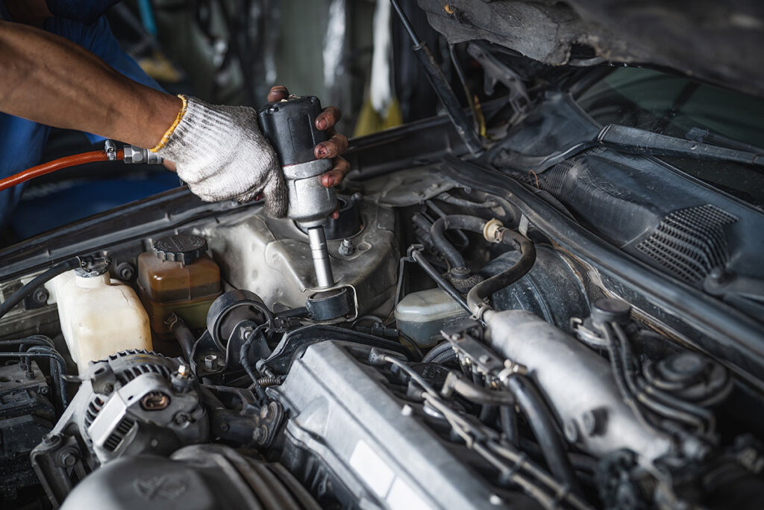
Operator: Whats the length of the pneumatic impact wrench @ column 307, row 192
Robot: 0.245 metres
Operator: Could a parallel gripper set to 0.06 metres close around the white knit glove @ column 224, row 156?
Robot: no
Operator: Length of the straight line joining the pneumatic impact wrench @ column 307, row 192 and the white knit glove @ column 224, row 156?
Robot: 0.101 metres
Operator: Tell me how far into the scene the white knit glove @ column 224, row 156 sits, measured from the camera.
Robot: 1.044 metres
